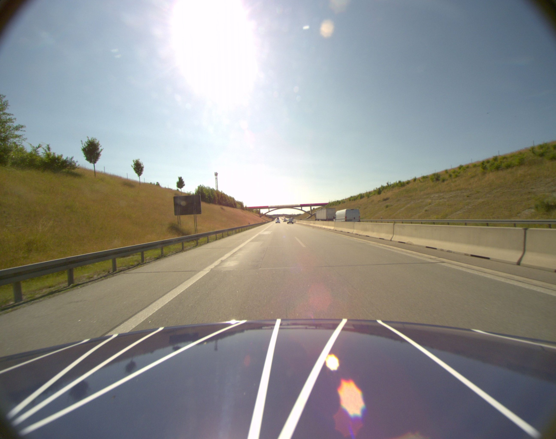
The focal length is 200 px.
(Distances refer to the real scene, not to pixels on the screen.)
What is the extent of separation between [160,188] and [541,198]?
62313 millimetres

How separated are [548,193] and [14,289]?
38365 millimetres

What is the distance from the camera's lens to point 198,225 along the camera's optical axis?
2822 centimetres

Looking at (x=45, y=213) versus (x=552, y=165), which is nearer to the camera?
(x=45, y=213)

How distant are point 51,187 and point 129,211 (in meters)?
5.40

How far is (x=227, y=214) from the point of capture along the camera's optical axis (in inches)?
2303

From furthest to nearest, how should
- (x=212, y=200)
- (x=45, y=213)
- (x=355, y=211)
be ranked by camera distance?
(x=212, y=200) > (x=355, y=211) > (x=45, y=213)

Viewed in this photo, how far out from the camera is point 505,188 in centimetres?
2673

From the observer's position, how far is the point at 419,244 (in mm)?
9119

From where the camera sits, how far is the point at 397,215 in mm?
42215

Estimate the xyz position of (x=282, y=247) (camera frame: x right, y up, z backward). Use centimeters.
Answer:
(19, -149, -1121)

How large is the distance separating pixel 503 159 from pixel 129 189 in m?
62.4

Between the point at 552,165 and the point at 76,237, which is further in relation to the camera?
the point at 552,165

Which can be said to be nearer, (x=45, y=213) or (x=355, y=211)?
(x=45, y=213)

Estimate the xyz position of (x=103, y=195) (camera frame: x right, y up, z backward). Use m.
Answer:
(-18.02, 2.72, -20.04)

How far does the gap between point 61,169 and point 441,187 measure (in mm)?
61086

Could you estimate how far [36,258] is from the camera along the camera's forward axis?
27.5 feet

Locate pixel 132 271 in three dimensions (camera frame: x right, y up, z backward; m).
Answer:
(-5.20, -1.75, -6.93)

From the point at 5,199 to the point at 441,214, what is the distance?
45.8m

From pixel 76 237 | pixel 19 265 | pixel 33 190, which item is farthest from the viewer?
pixel 33 190

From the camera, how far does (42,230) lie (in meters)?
9.10

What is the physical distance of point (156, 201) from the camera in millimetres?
29313

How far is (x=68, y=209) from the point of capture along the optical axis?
13.9 m
